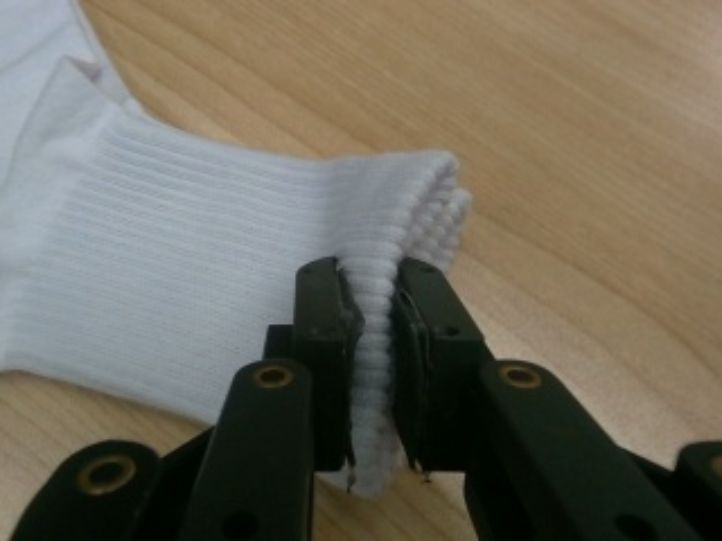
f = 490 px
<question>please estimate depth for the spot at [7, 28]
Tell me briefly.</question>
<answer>I'd estimate 16.6 centimetres.</answer>
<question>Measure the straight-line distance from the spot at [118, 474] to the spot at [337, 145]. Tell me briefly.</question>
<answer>Approximately 11.1 centimetres.</answer>
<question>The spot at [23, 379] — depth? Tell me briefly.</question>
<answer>It's roughly 11.4 centimetres from the lens.</answer>
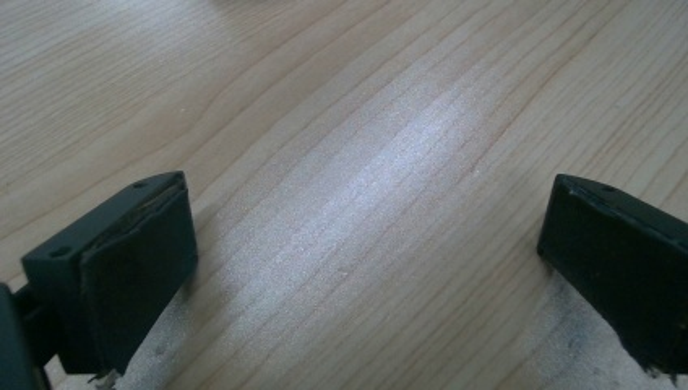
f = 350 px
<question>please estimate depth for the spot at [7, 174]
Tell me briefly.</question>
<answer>I'd estimate 10.4 centimetres.</answer>
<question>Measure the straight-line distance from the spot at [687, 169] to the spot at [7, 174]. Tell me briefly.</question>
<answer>Approximately 20.9 centimetres.</answer>
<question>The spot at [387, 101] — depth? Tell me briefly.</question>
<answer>It's roughly 11.7 centimetres from the lens.</answer>
